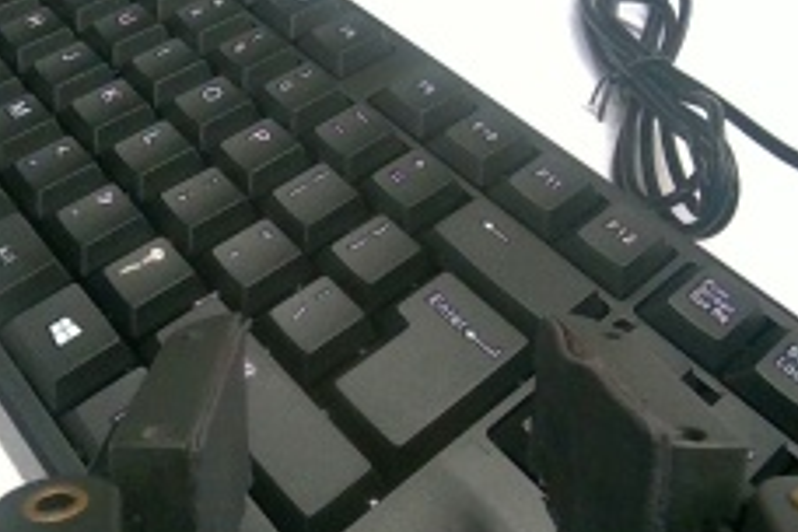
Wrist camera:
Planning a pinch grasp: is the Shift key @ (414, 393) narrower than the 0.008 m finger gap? No
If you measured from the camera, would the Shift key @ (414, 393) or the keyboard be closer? The Shift key
